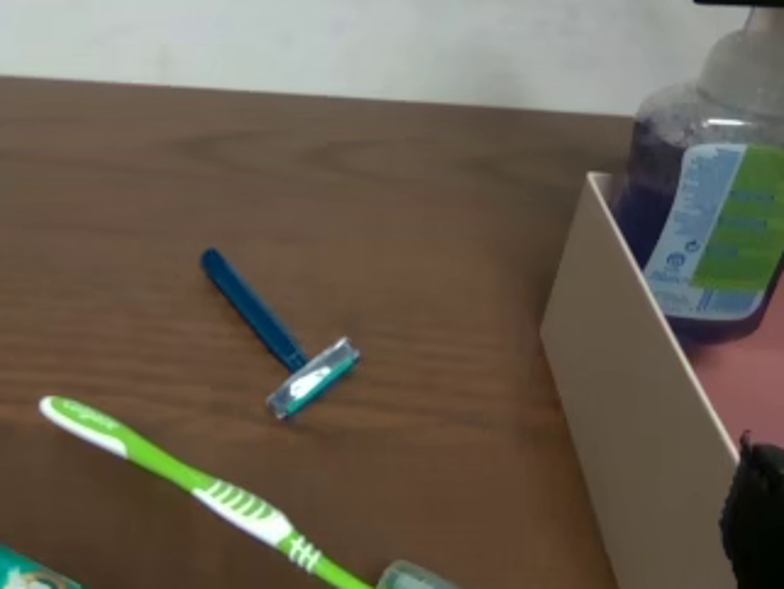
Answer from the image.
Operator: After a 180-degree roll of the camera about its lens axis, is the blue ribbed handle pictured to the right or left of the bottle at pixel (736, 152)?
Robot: right
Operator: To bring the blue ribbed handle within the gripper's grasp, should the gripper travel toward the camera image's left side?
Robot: yes
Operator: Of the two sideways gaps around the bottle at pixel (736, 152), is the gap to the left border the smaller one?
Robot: no
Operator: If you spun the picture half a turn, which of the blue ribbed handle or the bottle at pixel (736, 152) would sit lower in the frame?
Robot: the bottle
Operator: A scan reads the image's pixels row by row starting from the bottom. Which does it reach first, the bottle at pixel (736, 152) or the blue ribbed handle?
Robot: the blue ribbed handle
